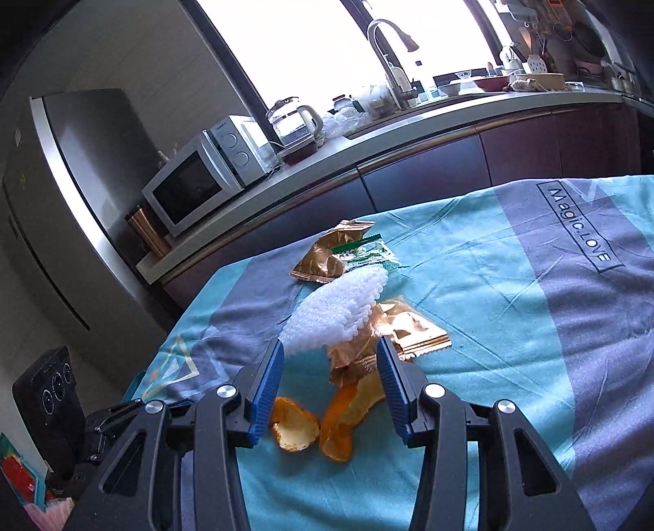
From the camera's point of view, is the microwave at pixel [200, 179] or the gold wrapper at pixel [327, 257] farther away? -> The microwave.
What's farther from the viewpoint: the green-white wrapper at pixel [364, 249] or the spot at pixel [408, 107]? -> The spot at pixel [408, 107] is further away.
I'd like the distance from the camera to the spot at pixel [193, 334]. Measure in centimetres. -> The depth is 36.5 centimetres.
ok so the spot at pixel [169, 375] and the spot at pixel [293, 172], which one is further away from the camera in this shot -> the spot at pixel [293, 172]
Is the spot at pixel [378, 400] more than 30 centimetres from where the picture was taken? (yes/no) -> No
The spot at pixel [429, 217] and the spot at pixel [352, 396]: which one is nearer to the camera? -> The nearer one is the spot at pixel [352, 396].
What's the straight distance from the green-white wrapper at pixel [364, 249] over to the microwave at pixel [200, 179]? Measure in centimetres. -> Looks like 71.5 centimetres.
